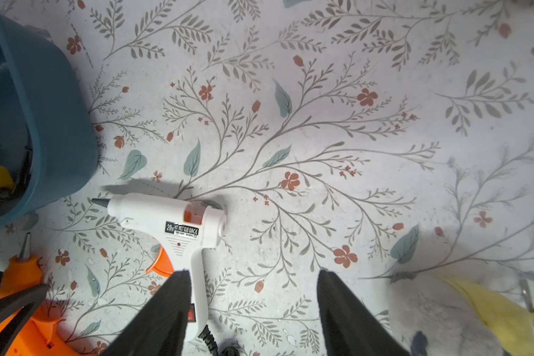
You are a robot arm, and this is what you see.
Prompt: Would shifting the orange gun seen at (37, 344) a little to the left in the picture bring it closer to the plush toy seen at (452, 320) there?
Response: no

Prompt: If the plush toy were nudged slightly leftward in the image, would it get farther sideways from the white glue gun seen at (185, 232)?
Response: no

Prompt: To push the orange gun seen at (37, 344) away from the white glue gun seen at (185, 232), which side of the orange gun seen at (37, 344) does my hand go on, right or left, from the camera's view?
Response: right

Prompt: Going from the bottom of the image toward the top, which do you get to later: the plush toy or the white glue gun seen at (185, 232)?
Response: the white glue gun

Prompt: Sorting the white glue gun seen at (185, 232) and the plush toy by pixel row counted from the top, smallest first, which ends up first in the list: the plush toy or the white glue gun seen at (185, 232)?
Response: the white glue gun

